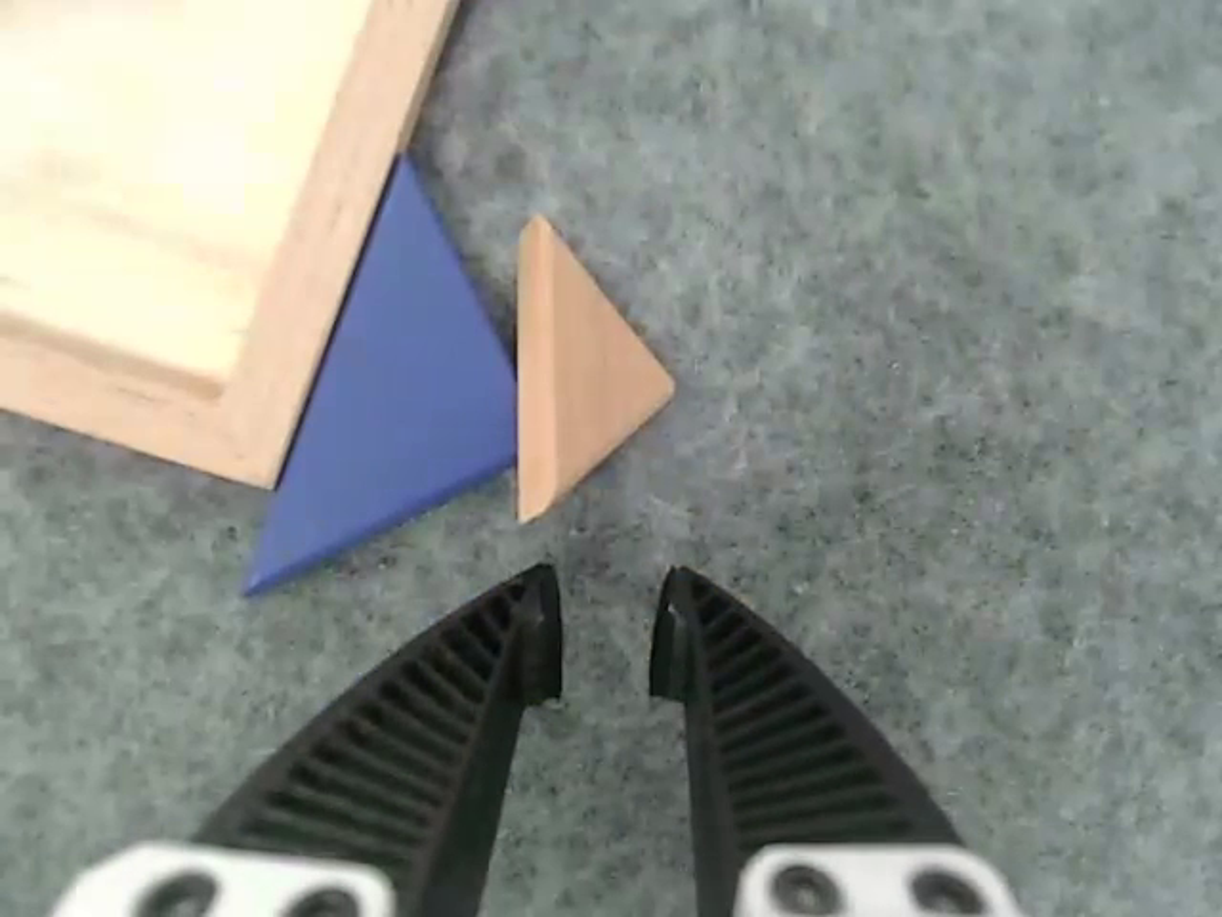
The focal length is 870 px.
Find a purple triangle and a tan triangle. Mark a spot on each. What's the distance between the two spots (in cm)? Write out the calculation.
Purple triangle: at (392, 392), depth ~ 12.7 cm
Tan triangle: at (571, 373), depth ~ 12.5 cm
Difference in the image plane ~ 2.7 cm
Depth difference = 12.7 - 12.5 = 0.2 cm
Total distance = sqrt(difference in the image plane**2 + depth difference**2) = sqrt(2.7**2 + 0.2**2) = 2.7 cm
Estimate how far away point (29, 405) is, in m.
0.12
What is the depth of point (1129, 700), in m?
0.15
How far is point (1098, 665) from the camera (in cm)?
15.3
